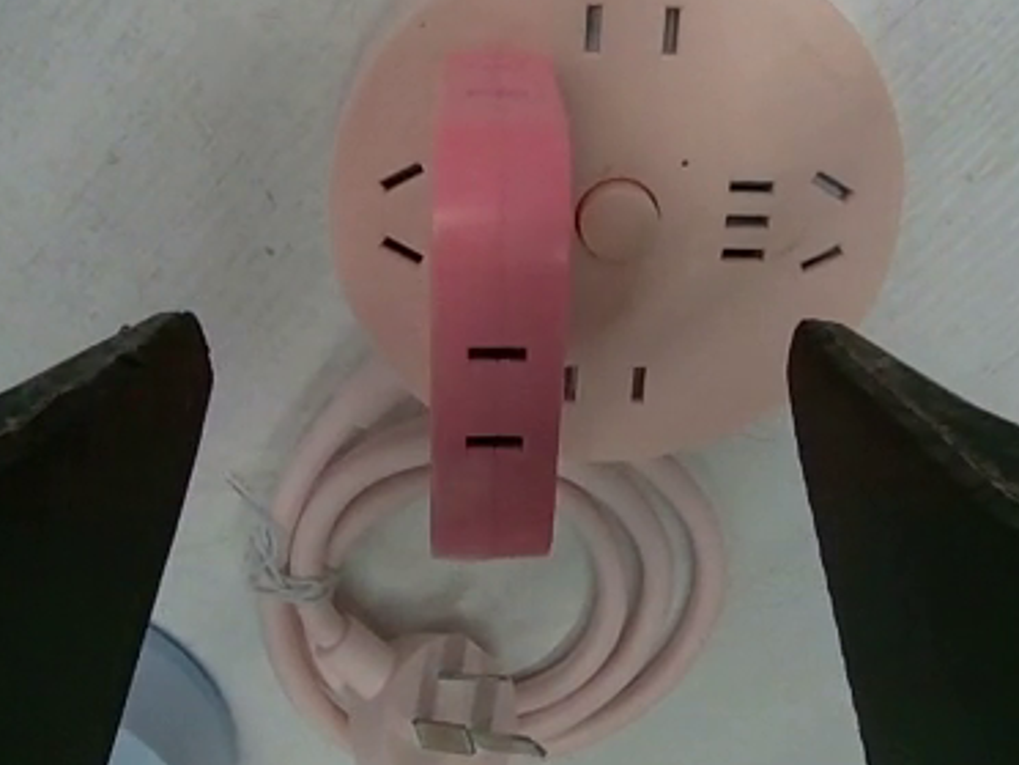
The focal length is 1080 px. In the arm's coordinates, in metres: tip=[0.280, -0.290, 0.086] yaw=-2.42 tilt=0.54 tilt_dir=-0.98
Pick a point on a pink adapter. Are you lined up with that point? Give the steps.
Pink adapter: at (617, 157)
Spot straight below the gripper: (494, 345)
Offset right in the image ≈ 0.022 m
Offset up in the image ≈ 0.015 m
Image right, in the arm's axes = (cos(yaw), sin(yaw)) = (cos(-2.42), sin(-2.42)) = (-0.751, -0.661)
Image up, in the arm's axes = (-sin(yaw), cos(yaw)) = (0.661, -0.751)
Move = offset right · image right + offset up · image up = 0.022 · (-0.751, -0.661) + 0.015 · (0.661, -0.751) = (-0.007, -0.026) m
Goal = tip + move = (0.280, -0.290) + (-0.007, -0.026) = (0.273, -0.316) m
Length of the move = √((-0.007)² + (-0.026)²) = 0.027 m
Lined up (within 0.02 m)? 0.027 ≥ 0.02, so no
